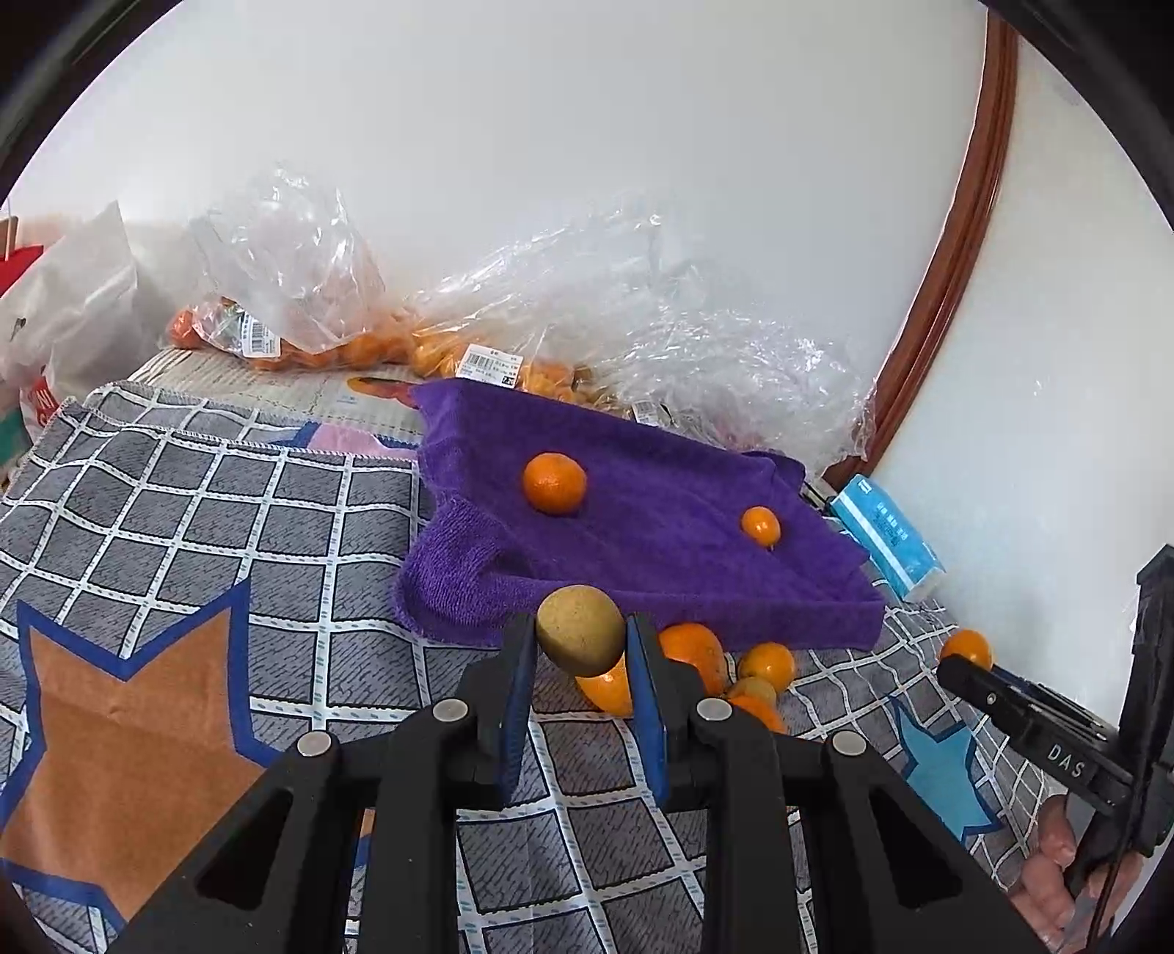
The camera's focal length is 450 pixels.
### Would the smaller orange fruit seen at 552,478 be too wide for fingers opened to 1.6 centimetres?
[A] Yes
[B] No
A

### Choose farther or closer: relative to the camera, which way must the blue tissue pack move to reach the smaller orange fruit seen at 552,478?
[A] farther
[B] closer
B

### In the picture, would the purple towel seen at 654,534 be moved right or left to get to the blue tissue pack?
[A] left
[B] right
B

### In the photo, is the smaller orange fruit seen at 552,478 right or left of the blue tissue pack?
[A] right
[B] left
B

